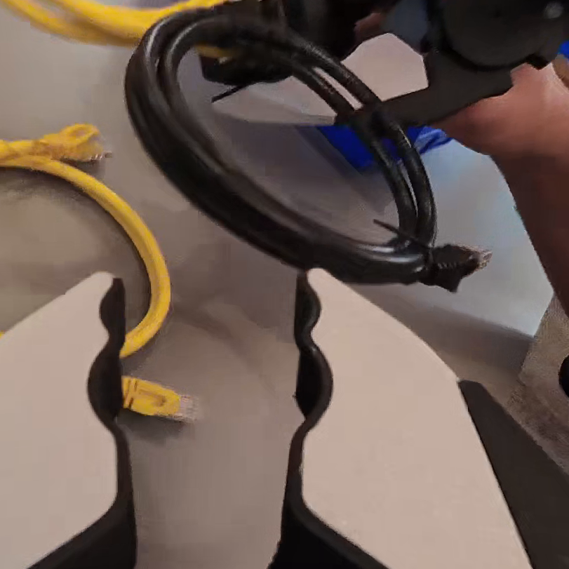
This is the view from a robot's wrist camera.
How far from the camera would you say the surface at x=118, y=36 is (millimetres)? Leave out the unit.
191
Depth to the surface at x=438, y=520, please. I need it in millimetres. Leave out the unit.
71
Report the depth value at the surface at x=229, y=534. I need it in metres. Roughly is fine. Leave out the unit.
0.20
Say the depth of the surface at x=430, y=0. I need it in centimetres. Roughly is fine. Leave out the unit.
26
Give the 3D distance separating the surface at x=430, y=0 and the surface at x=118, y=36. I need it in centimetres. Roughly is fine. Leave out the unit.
14
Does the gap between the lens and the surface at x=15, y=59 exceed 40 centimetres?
No
